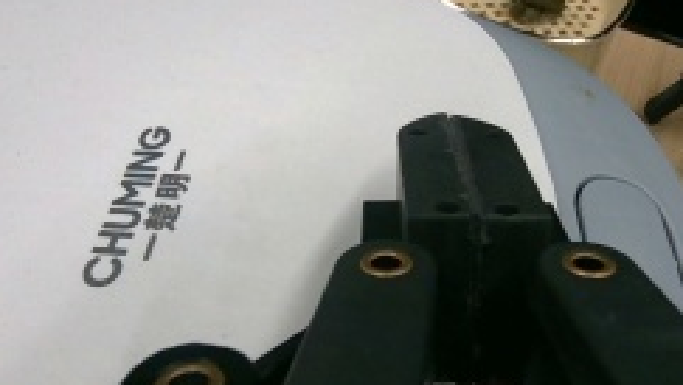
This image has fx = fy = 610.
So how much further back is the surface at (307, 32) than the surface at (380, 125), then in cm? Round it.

3 cm.

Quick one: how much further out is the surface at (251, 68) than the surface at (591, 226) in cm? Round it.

3 cm.

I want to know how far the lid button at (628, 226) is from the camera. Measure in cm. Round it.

12 cm.

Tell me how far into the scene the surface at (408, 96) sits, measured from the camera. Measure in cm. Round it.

14 cm.

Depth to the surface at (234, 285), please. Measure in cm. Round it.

10 cm.

